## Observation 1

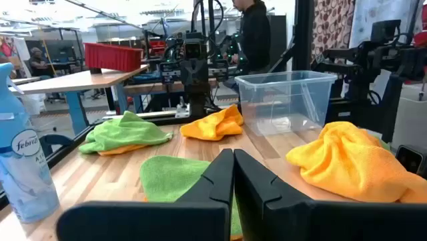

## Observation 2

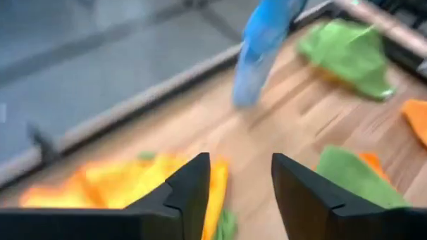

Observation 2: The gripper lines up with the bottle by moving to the right.
